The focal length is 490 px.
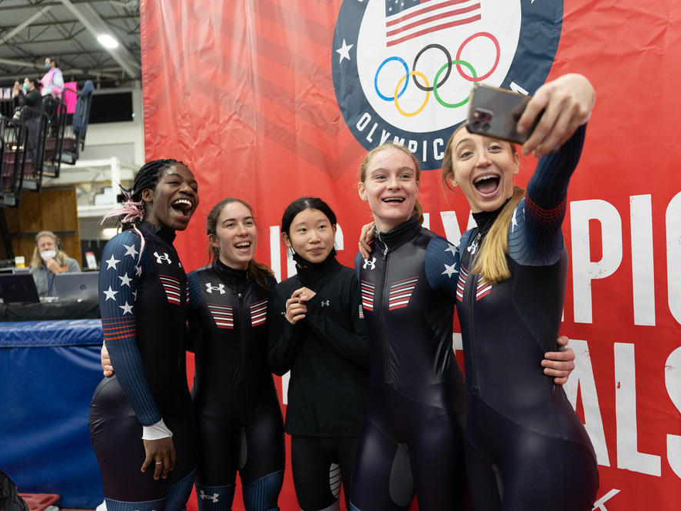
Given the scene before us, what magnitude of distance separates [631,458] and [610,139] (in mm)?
1326

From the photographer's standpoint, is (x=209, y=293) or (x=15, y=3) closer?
(x=209, y=293)

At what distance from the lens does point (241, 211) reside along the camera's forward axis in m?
2.21

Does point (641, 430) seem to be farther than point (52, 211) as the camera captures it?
No

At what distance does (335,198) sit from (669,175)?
5.16ft

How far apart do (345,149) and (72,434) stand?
249 centimetres

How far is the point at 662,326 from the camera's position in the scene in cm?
194

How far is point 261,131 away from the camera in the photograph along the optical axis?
2994 millimetres

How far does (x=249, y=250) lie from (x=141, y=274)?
49cm

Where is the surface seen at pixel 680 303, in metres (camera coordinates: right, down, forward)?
(1.32, 0.19, 1.91)

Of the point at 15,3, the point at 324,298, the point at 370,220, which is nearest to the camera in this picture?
the point at 324,298

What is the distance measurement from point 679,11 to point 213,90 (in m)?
2.44

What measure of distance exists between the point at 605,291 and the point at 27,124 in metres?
10.8

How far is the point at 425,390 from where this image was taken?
1720 mm

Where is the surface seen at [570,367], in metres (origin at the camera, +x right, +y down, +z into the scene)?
(0.66, 0.32, 1.42)

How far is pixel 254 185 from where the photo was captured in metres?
3.03

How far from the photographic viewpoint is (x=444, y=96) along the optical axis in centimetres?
244

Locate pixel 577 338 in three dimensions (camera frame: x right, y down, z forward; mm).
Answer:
(1029, 360, 2142)

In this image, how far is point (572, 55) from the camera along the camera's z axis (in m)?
2.13

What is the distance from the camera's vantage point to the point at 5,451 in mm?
3285

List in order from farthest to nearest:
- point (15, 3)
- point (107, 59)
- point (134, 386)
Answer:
point (107, 59) > point (15, 3) > point (134, 386)

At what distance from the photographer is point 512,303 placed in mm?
1429

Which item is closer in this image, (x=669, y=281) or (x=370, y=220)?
(x=669, y=281)
